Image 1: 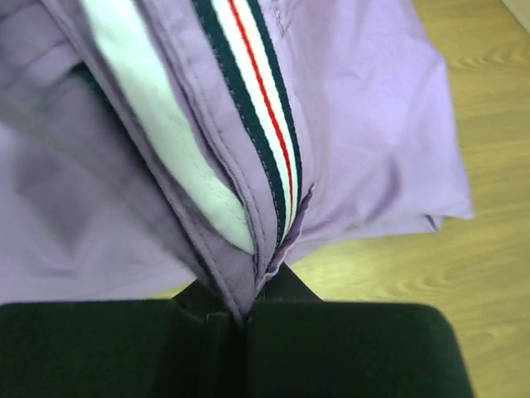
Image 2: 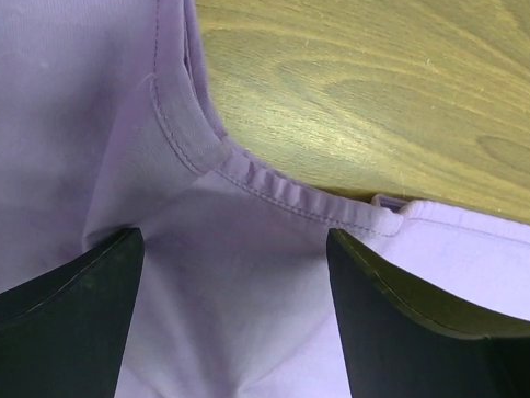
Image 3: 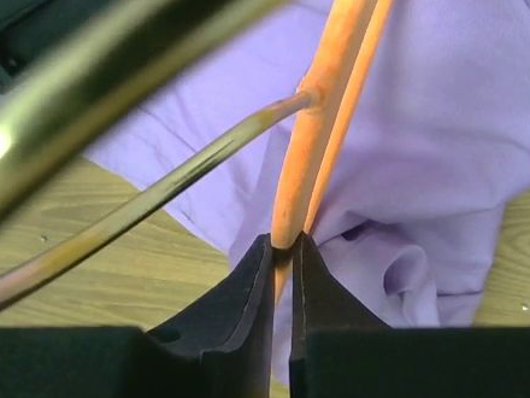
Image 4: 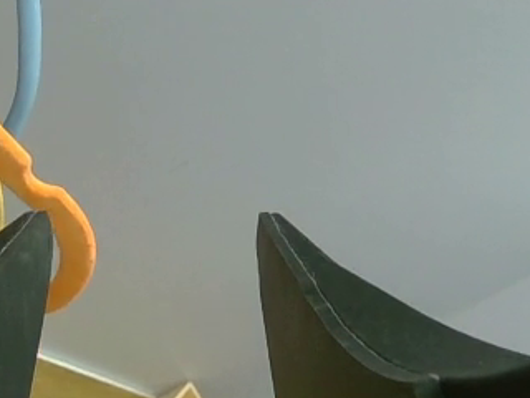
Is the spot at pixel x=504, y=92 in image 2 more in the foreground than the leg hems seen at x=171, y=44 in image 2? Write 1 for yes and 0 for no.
0
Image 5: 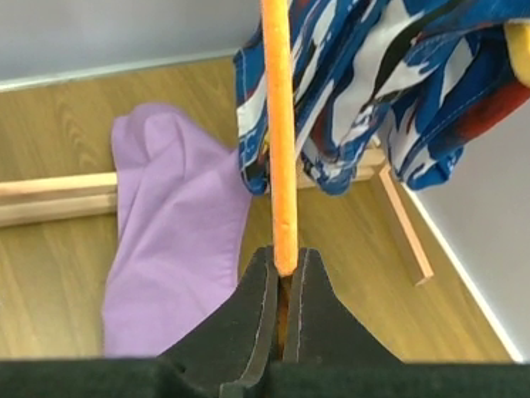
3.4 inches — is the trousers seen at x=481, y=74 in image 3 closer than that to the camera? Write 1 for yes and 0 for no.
0
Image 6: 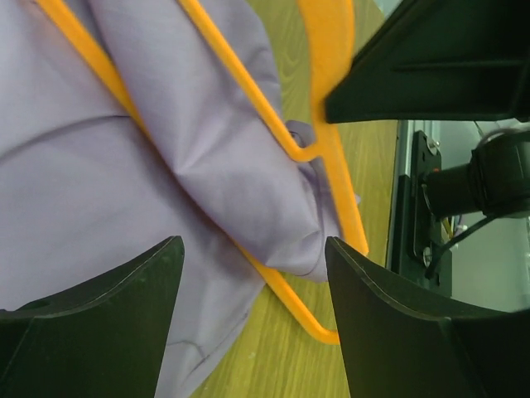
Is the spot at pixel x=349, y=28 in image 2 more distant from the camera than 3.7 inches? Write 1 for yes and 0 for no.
1
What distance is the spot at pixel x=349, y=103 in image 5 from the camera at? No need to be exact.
Depth: 12 inches.
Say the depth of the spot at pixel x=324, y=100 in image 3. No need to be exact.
Depth: 5 inches.
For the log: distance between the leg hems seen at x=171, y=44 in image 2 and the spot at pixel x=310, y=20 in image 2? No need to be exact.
Somewhere around 2 inches.
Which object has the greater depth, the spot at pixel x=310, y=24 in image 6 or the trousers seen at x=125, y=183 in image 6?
The more distant is the trousers seen at x=125, y=183 in image 6.
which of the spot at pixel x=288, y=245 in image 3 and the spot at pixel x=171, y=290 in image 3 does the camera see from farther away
My answer is the spot at pixel x=171, y=290 in image 3.
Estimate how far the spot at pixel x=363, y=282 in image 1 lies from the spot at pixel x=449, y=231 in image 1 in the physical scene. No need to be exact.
Somewhere around 4 inches.
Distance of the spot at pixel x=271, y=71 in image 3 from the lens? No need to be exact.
It's roughly 10 inches from the lens.
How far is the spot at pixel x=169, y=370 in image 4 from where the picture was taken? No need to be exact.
Somewhere near 36 inches.
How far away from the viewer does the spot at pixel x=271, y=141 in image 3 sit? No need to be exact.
Estimated at 9 inches.
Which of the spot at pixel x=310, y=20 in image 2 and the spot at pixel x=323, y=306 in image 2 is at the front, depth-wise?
The closer one is the spot at pixel x=310, y=20 in image 2.
